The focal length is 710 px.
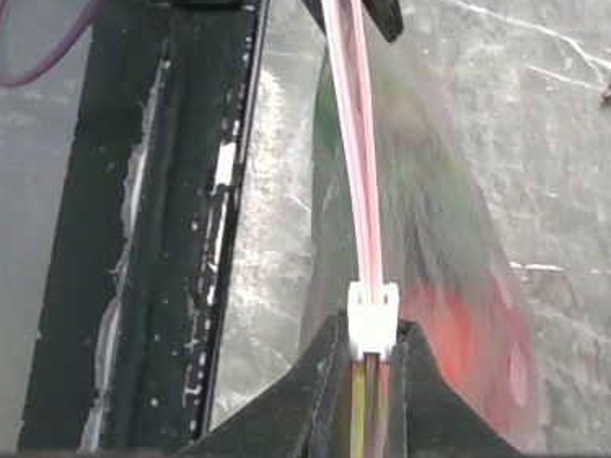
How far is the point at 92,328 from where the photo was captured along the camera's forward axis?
1.599ft

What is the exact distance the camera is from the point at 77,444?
18.45 inches

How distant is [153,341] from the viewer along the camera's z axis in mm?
480

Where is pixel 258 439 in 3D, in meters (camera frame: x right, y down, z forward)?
(-0.005, 0.025, 0.085)

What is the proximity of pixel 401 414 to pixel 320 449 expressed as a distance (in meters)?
0.01

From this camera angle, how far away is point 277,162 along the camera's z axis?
0.50 m

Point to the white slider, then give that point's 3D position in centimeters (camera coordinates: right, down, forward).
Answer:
[370,318], at (1.2, 1.7, 13.1)

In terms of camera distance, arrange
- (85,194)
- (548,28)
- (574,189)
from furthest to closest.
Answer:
(85,194), (548,28), (574,189)

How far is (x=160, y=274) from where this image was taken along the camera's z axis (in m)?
0.49

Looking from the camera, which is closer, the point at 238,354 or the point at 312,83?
the point at 238,354

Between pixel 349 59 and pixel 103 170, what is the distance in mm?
389

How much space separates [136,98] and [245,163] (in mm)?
95

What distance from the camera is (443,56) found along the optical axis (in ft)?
1.61

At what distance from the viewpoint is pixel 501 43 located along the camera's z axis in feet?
1.59

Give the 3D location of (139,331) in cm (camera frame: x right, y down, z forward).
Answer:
(-10.7, 6.8, 48.2)

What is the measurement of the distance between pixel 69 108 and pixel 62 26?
6.7cm

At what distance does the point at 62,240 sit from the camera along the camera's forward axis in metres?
0.51

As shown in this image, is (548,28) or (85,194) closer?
(548,28)
